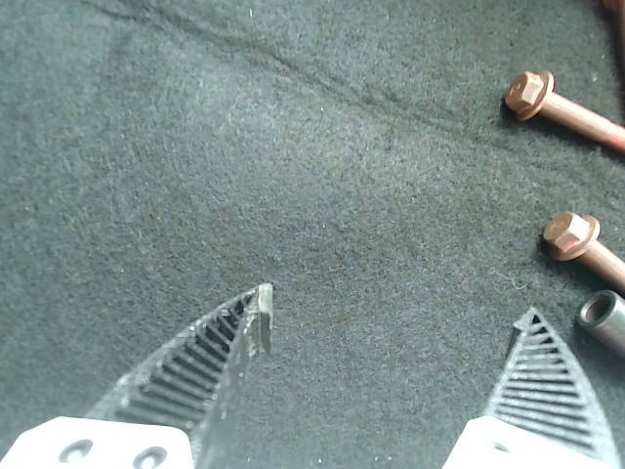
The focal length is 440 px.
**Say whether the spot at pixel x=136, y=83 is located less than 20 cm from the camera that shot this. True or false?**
true

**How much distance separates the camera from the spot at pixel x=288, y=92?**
around 16.3 cm

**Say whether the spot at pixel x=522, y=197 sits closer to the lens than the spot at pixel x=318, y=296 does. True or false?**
false

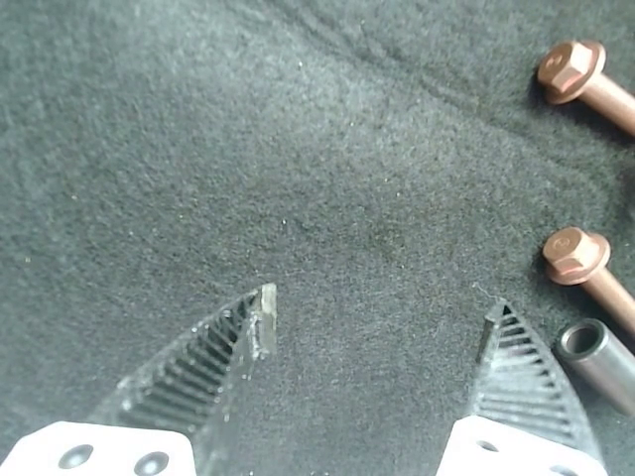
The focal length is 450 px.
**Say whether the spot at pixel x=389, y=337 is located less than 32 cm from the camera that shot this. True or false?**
true

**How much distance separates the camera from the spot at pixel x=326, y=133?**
around 13.1 cm

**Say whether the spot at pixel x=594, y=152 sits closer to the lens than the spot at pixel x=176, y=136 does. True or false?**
false

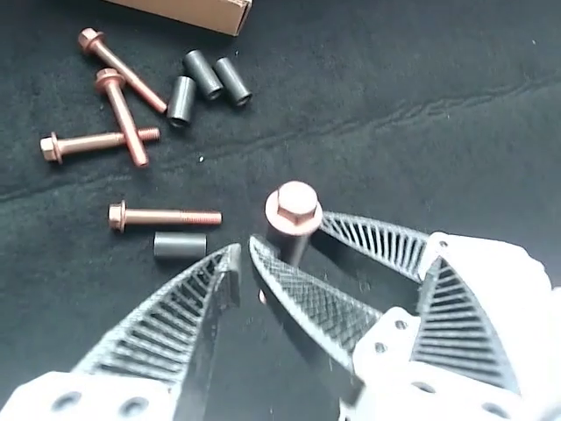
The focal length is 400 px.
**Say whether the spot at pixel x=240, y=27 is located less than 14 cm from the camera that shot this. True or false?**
false

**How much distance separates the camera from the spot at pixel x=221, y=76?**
around 31.6 cm

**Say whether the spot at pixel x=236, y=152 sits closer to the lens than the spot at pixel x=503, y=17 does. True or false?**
true

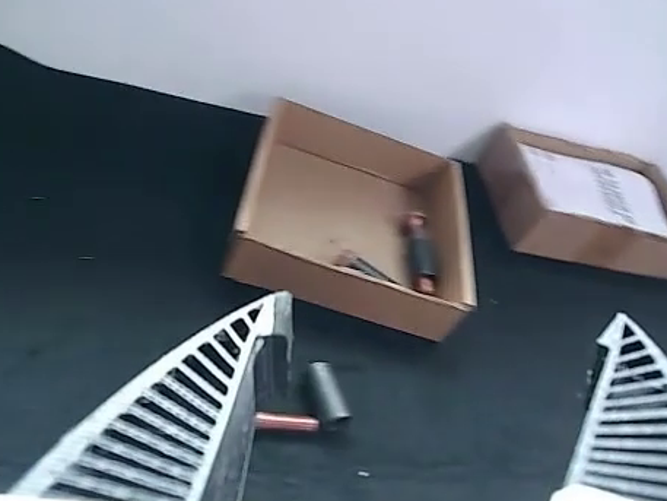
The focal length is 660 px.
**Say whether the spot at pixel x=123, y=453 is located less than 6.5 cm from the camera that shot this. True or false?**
false

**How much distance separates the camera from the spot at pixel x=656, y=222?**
around 63.2 cm

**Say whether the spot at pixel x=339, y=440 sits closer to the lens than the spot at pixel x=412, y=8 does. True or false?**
true

